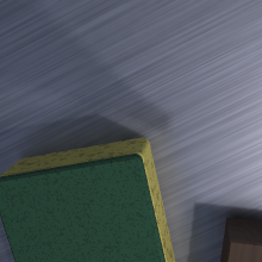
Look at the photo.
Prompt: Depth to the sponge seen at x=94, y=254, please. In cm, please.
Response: Around 21.8 cm

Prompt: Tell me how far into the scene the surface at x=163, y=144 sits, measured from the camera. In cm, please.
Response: Around 23.7 cm

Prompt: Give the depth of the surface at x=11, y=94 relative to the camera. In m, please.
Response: Around 0.242 m

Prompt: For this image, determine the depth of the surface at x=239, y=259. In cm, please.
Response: Around 21.7 cm

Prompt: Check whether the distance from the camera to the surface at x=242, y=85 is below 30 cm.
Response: Yes

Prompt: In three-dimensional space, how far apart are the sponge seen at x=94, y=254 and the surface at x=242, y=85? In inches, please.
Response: Around 4.1 in

